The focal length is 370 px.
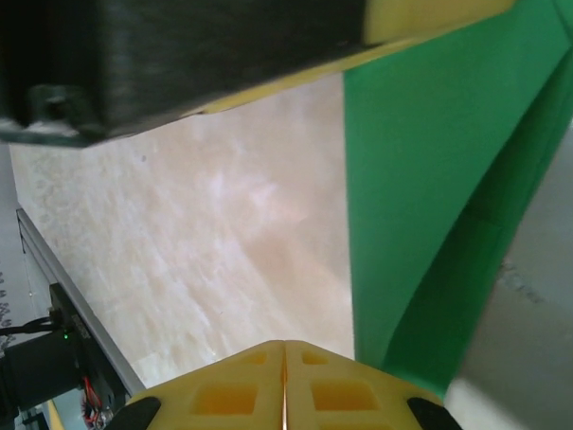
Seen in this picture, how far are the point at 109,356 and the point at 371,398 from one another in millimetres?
317

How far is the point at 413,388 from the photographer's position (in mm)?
66

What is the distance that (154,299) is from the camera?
8.82 inches

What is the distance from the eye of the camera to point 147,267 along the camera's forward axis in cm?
22.3

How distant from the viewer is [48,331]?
1.212 ft

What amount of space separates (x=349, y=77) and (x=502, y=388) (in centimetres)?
8.2

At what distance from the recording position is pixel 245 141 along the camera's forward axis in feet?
0.442

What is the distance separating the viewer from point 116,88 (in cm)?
4.7

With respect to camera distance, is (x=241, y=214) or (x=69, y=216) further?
(x=69, y=216)

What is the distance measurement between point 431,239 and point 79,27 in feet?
0.257

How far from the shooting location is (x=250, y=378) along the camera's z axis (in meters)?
0.070

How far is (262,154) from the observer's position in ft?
0.424

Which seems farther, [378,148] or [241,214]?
[241,214]

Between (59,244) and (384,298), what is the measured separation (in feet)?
1.280

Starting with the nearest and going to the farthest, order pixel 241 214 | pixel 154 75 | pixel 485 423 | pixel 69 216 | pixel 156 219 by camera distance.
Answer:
1. pixel 154 75
2. pixel 485 423
3. pixel 241 214
4. pixel 156 219
5. pixel 69 216

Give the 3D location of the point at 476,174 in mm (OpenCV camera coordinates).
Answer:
(40, -8, 78)

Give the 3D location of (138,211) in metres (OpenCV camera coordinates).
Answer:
(-0.086, -0.002, 0.217)

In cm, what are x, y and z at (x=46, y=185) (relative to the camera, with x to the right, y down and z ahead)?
(-24.6, -3.1, 37.8)

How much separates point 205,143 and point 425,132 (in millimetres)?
96

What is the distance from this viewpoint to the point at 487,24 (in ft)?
0.231

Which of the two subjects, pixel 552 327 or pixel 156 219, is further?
pixel 156 219

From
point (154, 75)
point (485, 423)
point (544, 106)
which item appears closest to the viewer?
point (154, 75)

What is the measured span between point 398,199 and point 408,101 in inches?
0.90
